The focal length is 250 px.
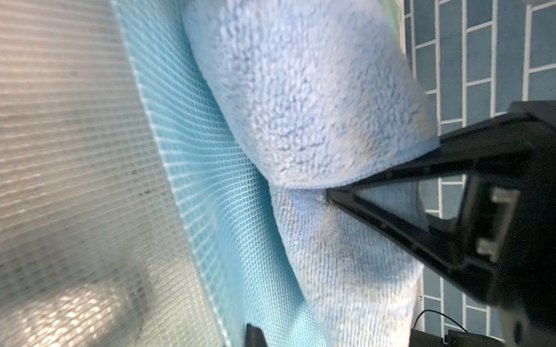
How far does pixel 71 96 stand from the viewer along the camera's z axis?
0.233 ft

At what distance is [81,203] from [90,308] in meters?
0.03

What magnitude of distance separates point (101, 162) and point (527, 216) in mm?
142

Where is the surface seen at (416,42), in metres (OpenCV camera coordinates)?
(0.290, -0.260, 0.597)

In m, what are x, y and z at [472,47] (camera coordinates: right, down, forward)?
(0.367, -0.225, 0.552)

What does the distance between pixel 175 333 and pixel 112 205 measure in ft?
0.20

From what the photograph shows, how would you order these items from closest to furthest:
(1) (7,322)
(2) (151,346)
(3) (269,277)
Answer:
1. (1) (7,322)
2. (2) (151,346)
3. (3) (269,277)

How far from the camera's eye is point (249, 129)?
0.09m

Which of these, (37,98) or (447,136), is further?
(447,136)

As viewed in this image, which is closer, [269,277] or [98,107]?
[98,107]

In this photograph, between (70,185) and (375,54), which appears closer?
(70,185)

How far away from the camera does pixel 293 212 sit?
4.93 inches

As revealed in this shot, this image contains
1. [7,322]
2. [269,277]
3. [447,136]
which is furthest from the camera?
[269,277]

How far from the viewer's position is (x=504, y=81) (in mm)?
539

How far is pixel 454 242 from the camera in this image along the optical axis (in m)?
0.11

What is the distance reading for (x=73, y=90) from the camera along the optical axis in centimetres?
7.2

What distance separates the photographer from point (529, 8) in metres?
0.50

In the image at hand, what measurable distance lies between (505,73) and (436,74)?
0.342 ft

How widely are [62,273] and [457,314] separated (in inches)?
32.54

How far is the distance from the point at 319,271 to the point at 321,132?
0.226ft

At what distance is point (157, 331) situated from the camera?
9.5 cm

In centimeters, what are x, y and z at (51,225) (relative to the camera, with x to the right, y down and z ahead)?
(-6.8, 1.5, 6.7)

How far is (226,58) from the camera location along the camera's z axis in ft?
0.27
